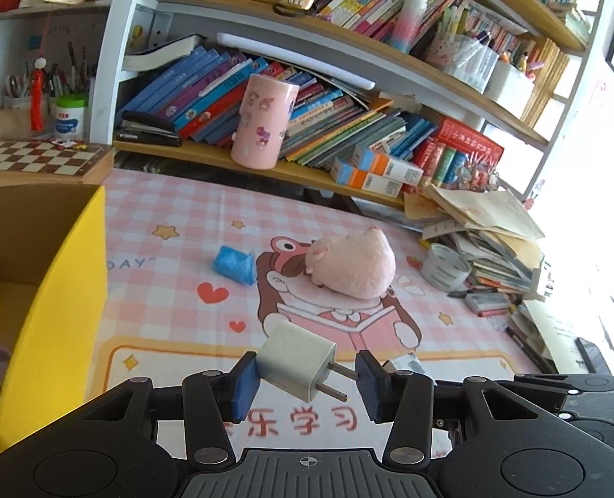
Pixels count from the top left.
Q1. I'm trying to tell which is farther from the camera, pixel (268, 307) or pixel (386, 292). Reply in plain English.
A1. Ranking pixel (268, 307) and pixel (386, 292) by depth, the farther comes out as pixel (386, 292).

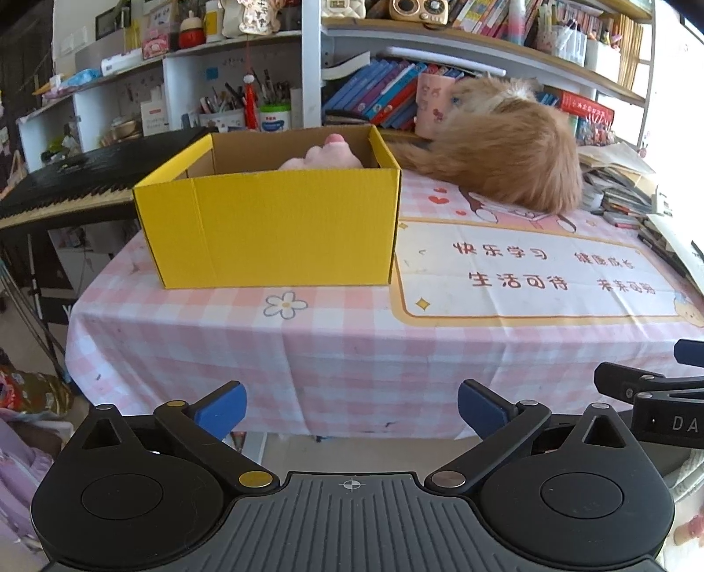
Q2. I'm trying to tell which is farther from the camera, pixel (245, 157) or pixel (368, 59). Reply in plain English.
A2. Ranking pixel (245, 157) and pixel (368, 59) by depth, the farther comes out as pixel (368, 59).

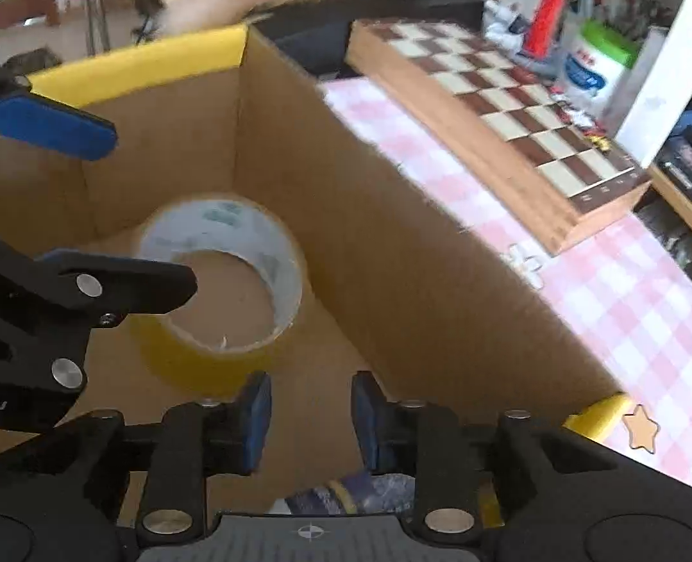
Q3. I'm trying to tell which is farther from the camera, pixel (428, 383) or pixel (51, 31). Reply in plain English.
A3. Ranking pixel (428, 383) and pixel (51, 31) by depth, the farther comes out as pixel (51, 31).

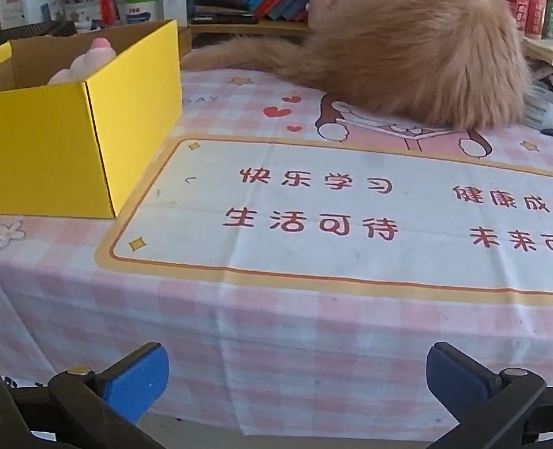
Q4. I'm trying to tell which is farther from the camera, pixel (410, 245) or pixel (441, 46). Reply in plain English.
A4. Ranking pixel (410, 245) and pixel (441, 46) by depth, the farther comes out as pixel (441, 46).

